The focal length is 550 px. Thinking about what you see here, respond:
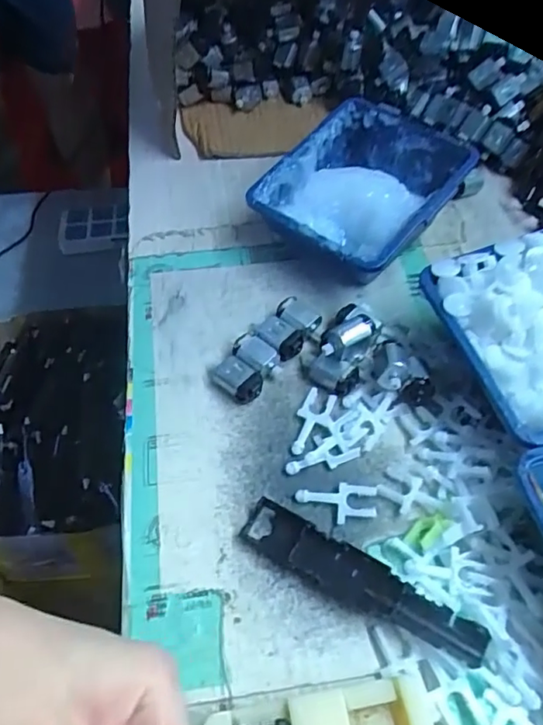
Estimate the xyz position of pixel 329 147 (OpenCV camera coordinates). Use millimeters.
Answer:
(43, -158, 408)

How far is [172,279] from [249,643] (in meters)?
0.23

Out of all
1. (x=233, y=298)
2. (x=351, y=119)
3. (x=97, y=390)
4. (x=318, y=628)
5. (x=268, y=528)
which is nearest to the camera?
(x=318, y=628)

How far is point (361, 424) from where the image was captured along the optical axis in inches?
12.28

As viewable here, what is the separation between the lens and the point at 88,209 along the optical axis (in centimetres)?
105.7

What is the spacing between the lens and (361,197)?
0.38 meters

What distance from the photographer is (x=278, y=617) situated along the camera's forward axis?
0.26 meters

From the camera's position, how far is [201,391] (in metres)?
0.33

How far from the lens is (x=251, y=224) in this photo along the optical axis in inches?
16.39

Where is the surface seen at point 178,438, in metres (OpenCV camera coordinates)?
(-0.052, 0.043, 0.312)

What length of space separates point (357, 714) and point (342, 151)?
365 mm

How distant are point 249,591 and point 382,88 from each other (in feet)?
1.35

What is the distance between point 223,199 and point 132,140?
12.6 centimetres

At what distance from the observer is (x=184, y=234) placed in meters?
0.41

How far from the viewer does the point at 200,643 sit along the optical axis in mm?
253

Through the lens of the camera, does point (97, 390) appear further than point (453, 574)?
Yes

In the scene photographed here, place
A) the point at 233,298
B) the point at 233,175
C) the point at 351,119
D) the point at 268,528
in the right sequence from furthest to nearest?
the point at 233,175 → the point at 351,119 → the point at 233,298 → the point at 268,528

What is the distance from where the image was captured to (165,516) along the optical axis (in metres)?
0.29

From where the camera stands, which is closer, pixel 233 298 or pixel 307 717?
pixel 307 717

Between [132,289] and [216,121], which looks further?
[216,121]

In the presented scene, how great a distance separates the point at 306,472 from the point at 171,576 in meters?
0.09

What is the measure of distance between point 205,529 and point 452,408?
0.496ft

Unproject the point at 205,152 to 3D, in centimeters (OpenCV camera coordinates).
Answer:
(-5.5, -17.7, 46.7)
